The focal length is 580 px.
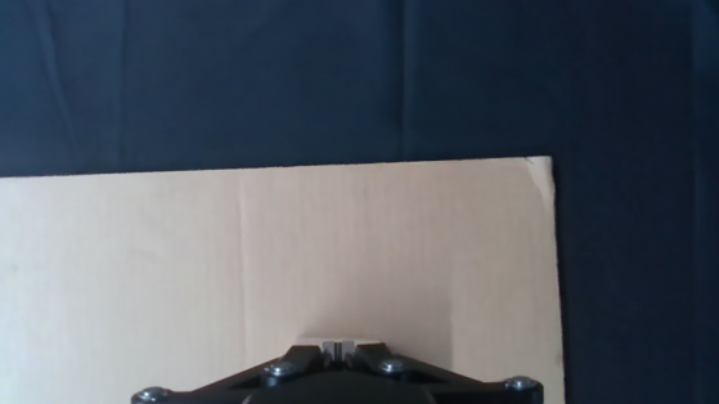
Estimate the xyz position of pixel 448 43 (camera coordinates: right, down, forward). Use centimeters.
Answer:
(6.5, -11.7, 42.7)

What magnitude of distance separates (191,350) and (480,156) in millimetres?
255

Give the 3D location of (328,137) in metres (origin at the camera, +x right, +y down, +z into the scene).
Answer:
(-0.023, -0.048, 0.428)

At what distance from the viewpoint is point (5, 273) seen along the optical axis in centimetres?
43.0

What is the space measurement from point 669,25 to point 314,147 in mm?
272

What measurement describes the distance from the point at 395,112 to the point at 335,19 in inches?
3.24

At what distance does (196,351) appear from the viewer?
16.82 inches

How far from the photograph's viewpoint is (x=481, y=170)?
16.64 inches

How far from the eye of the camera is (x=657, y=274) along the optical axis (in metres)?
0.423

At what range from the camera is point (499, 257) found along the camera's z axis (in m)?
0.421

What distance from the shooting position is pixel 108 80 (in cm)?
43.2

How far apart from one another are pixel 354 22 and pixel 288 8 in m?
0.050

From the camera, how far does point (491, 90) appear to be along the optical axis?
1.398 feet

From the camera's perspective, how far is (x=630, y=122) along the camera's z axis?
424 mm

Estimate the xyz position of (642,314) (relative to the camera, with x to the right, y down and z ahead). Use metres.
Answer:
(0.202, 0.080, 0.423)

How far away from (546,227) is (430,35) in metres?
0.163

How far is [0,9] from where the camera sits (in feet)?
1.423

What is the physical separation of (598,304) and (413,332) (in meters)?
0.134
